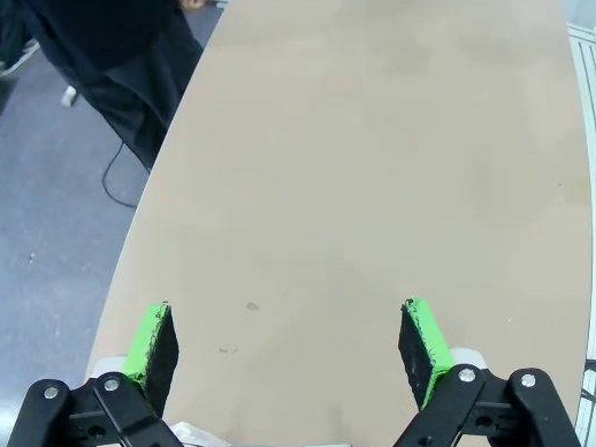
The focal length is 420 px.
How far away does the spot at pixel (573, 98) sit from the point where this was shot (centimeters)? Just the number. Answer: 51
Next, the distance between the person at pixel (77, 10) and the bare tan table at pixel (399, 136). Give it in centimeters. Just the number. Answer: 63
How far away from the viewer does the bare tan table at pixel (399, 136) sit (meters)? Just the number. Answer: 0.52
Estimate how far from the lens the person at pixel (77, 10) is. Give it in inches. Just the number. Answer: 25
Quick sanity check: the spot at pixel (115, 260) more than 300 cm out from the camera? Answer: No.
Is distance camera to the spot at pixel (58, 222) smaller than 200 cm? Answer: Yes.
